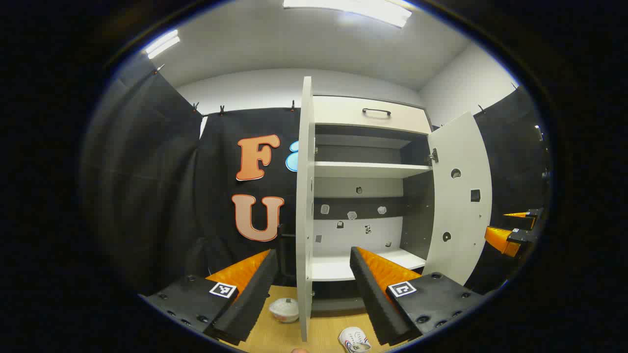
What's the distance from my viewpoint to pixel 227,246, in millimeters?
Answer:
802
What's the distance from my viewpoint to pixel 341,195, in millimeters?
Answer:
742
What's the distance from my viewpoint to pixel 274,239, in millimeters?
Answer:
820
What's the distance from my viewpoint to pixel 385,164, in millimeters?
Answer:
522
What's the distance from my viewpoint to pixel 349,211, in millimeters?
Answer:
736
